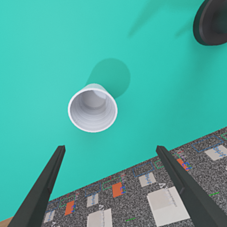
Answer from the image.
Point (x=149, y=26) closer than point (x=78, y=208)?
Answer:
Yes
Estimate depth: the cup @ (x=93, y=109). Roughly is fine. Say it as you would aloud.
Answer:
Thirty centimetres
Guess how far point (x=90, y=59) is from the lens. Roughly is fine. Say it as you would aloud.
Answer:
Twenty-six centimetres
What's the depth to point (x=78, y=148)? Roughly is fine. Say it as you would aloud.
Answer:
Thirty-seven centimetres
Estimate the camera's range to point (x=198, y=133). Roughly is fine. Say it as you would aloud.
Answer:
Thirty-nine centimetres
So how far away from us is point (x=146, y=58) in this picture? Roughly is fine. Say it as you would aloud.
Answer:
Twenty-seven centimetres
